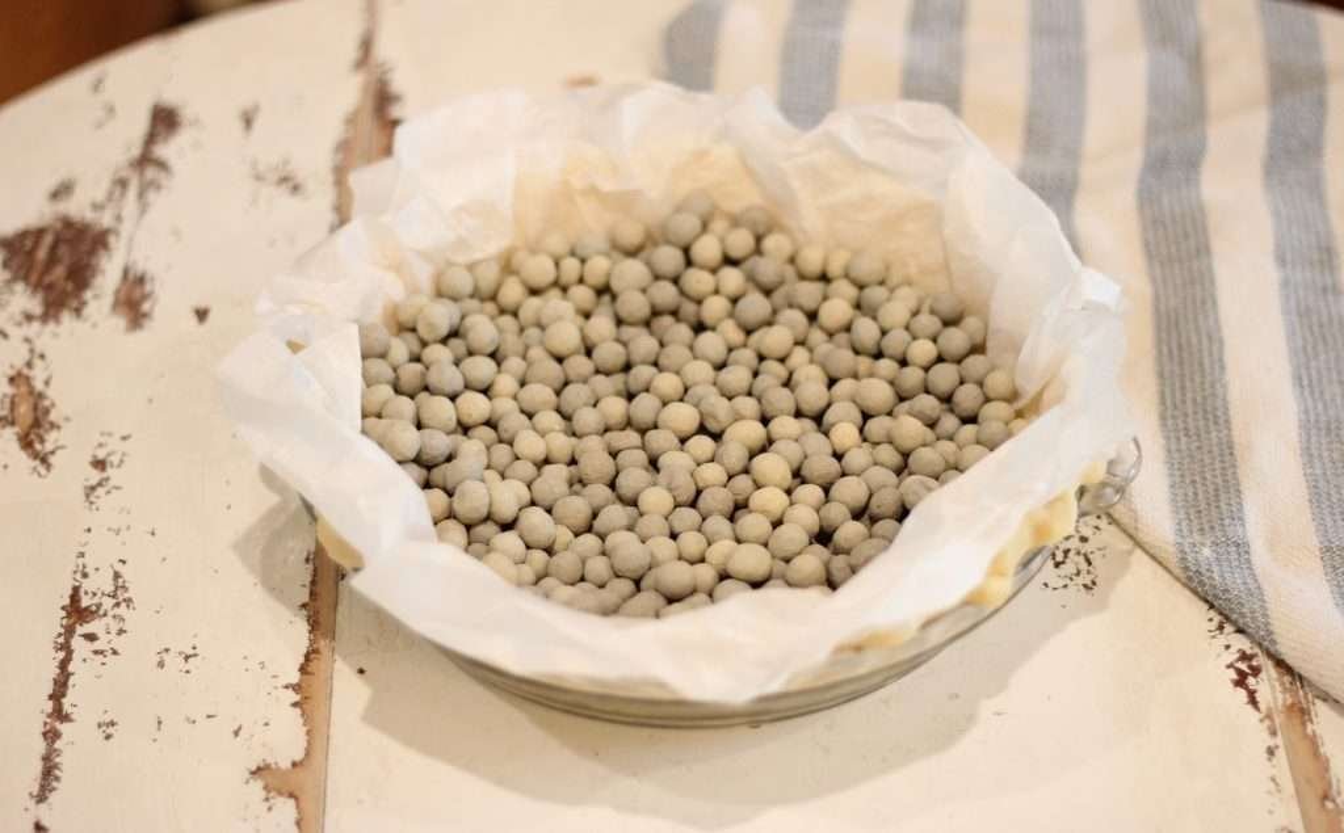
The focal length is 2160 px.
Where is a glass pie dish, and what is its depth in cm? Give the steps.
Location: (814, 682)
Opposite edges: (474, 677), (1135, 474)
Apparent size = √((1135 − 474)² + (677 − 474)²) = 691 px
Actual size ≈ 18.5 cm
Distance from the camera = focal length × actual size ÷ apparent size = 2160 × 18.5 ÷ 691 = 57.8 cm
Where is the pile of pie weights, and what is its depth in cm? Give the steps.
Location: (677, 407)
Opposite edges: (366, 412), (1011, 402)
Apparent size = √((1011 − 366)² + (412 − 402)²) = 645 px
Actual size ≈ 20.3 cm
Distance from the camera = focal length × actual size ÷ apparent size = 2160 × 20.3 ÷ 645 = 68.0 cm
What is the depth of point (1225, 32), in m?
0.816
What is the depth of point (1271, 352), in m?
0.699
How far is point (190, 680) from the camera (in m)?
0.629
